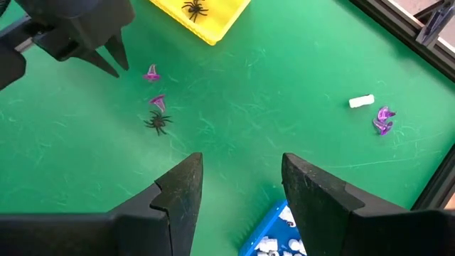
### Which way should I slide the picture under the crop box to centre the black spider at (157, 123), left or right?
right

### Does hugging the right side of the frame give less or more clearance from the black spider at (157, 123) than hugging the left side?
more

